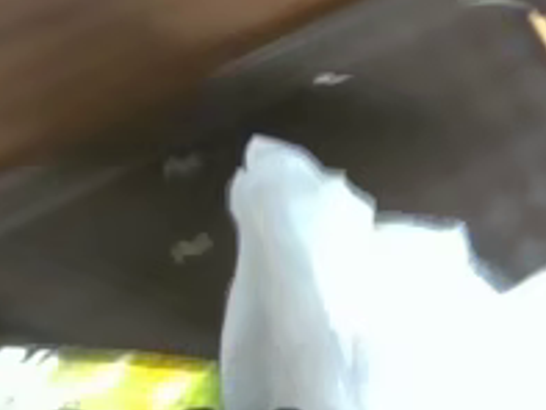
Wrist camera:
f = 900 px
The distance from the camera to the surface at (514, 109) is 329 millimetres.
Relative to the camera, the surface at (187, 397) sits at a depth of 303 millimetres.
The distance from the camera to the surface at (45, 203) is 322 millimetres.
